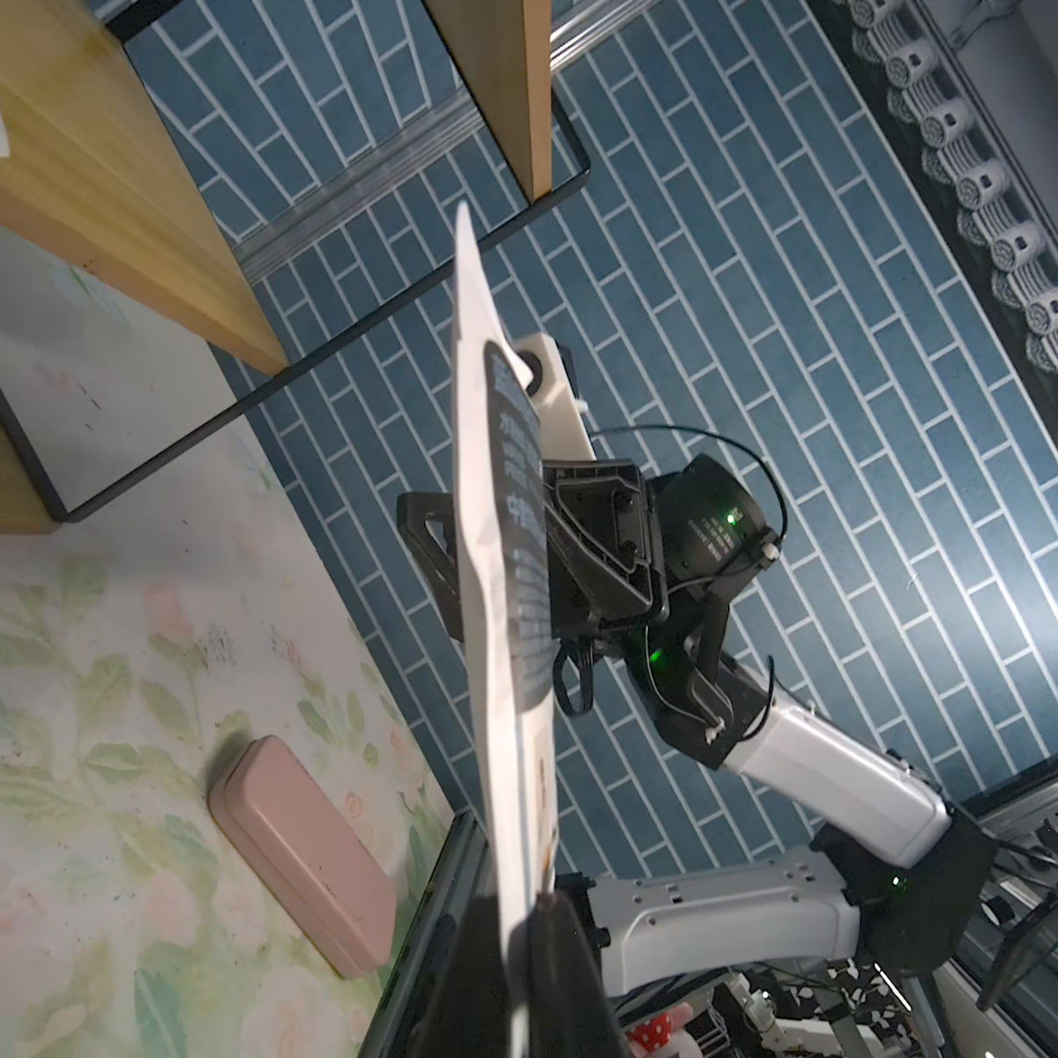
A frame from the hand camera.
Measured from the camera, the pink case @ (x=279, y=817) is 15in away.
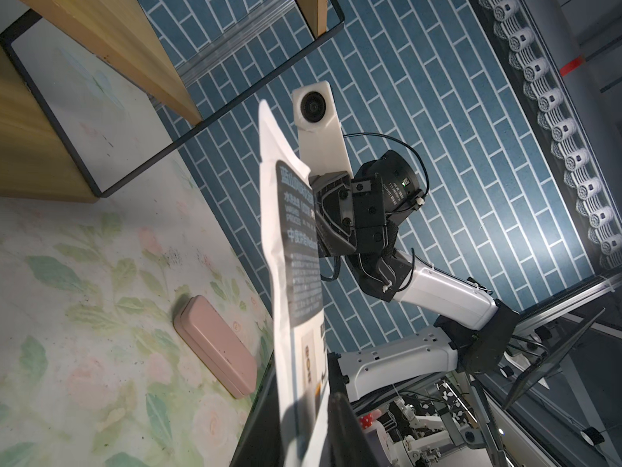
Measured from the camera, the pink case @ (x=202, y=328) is 14in away.
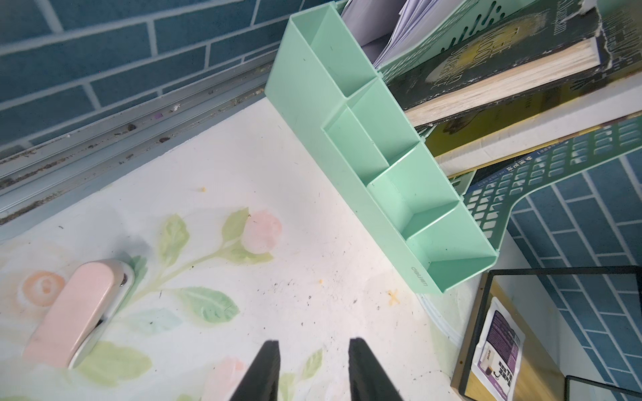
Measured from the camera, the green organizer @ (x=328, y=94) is 9in away.
